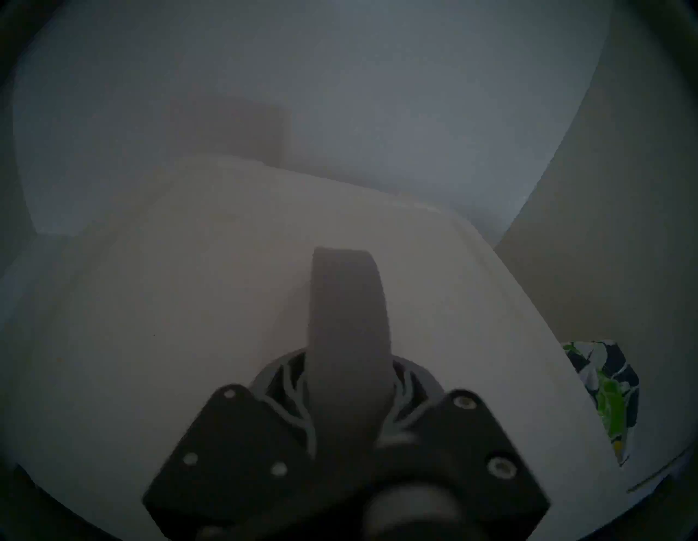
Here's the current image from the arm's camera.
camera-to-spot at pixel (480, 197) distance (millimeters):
481
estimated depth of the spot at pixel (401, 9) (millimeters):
270
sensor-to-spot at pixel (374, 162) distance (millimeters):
407
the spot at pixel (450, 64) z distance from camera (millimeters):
323
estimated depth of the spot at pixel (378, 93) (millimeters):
340
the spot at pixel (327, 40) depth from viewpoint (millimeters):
288
